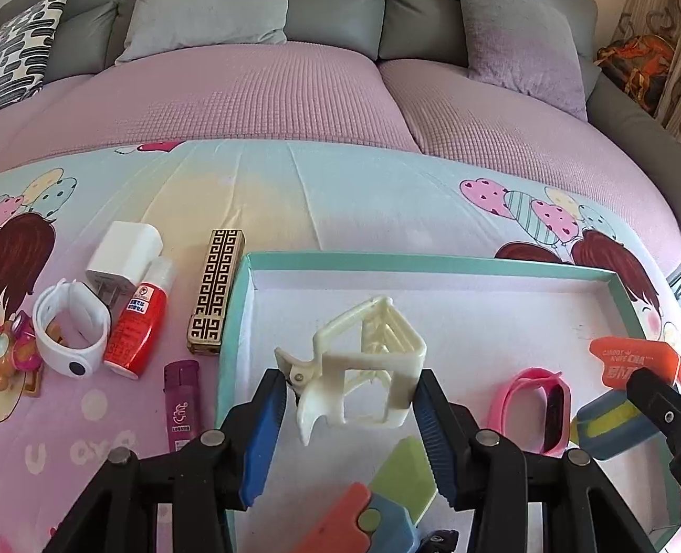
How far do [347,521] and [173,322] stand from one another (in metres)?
0.139

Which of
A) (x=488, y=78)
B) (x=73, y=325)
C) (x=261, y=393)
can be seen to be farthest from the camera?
(x=488, y=78)

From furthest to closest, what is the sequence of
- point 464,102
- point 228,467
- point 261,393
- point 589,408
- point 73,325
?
point 464,102
point 73,325
point 589,408
point 261,393
point 228,467

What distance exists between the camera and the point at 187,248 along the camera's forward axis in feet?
0.655

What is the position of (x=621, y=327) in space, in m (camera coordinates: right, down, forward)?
(0.235, 0.038, 0.191)

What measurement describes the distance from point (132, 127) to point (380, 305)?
40.2cm

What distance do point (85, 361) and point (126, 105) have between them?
1.389ft

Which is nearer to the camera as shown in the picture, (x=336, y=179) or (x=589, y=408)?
(x=589, y=408)

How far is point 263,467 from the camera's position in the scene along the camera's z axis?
0.077m

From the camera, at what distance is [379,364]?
9.9 cm

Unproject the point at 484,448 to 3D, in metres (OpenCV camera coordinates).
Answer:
(0.037, 0.043, 0.067)

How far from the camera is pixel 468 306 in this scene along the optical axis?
7.70 inches

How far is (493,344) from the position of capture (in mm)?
181

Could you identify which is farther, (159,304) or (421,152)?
(421,152)

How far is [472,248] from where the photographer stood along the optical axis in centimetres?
23.4

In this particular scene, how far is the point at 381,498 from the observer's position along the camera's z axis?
10.6 centimetres

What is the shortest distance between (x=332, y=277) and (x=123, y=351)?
124 millimetres

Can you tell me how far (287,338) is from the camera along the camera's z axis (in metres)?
0.170

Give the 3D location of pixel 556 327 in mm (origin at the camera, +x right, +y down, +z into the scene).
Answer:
(158, 35, 196)

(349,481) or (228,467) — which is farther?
(349,481)

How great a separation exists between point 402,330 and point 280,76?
475 millimetres

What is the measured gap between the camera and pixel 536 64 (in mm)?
559

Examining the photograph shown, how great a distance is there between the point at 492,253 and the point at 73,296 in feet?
0.961
